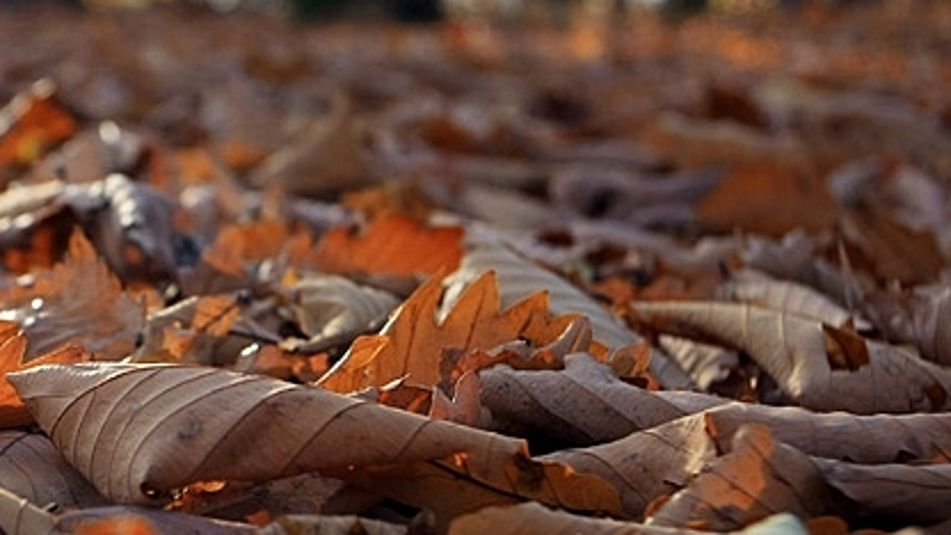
the pale tan leaf near column 229, row 428 distance to camera (meters):
0.622
